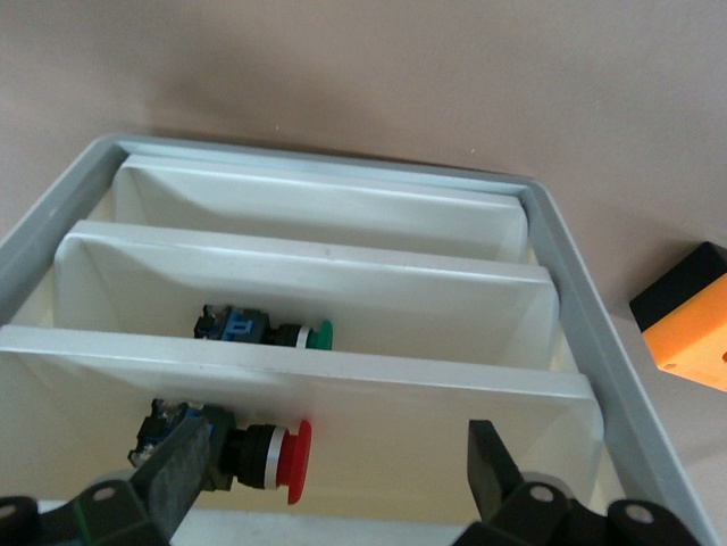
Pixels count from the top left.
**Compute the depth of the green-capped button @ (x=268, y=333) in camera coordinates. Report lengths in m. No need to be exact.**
Approx. 0.26 m.

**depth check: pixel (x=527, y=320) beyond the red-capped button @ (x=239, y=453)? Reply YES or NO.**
YES.

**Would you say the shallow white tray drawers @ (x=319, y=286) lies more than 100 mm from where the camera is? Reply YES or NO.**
YES.

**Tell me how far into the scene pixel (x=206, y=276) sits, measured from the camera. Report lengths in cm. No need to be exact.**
Approx. 24 cm.

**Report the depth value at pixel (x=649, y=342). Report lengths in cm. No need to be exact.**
Approx. 34 cm.

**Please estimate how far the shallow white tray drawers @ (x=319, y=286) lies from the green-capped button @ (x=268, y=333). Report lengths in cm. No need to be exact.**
Approx. 4 cm.

